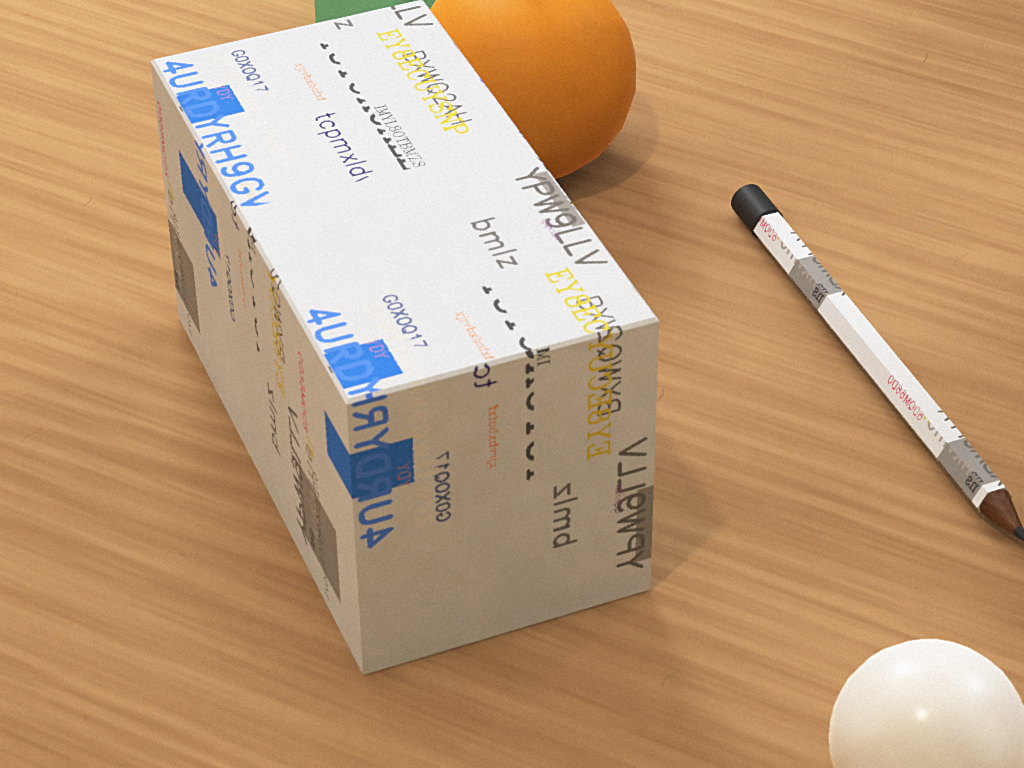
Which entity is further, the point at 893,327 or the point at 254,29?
the point at 254,29

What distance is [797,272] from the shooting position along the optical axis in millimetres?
684

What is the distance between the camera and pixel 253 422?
627 millimetres

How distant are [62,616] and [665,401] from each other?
15.5 centimetres

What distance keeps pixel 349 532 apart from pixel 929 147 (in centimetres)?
24.8

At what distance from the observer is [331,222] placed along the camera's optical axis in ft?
1.91

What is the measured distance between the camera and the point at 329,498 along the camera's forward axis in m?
0.57

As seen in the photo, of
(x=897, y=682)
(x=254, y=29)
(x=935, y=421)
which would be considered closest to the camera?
(x=897, y=682)

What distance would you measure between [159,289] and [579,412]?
168 mm

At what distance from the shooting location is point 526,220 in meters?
0.58

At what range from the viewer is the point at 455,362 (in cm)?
54.5

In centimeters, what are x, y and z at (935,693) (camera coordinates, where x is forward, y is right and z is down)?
(52.6, 8.2, 6.0)

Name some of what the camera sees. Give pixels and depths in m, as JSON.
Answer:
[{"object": "box", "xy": [409, 331], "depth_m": 0.553}]

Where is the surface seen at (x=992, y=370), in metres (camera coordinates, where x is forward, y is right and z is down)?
(0.664, 0.118, -0.003)

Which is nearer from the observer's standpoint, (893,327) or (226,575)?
(226,575)

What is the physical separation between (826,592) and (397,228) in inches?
4.97

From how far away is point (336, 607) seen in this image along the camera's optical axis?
59.3cm

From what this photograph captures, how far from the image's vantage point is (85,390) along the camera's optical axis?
2.168ft
